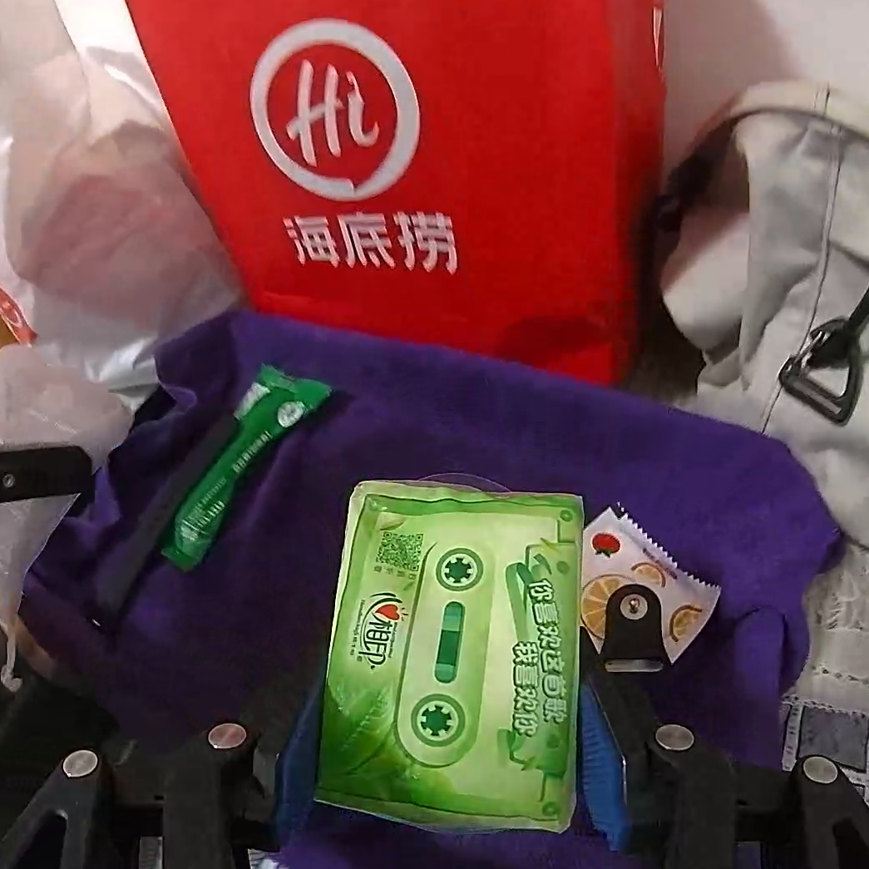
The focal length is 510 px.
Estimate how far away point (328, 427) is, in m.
0.262
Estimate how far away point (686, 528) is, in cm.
19.4
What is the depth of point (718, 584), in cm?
17.6
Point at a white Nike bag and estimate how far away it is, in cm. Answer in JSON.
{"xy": [822, 221], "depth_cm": 12.6}
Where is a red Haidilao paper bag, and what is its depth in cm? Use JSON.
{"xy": [420, 138], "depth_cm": 15.7}
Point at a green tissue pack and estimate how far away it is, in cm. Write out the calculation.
Pixel: (451, 675)
Opposite edges: (331, 647), (577, 666)
Size in pixels = sqrt((577 - 331)^2 + (666 - 647)^2) = 247 px
Real size ≈ 5.0 cm
Distance from the camera = focal length * real size / size in pixels = 510 * 5.0 / 247 = 10.3 cm
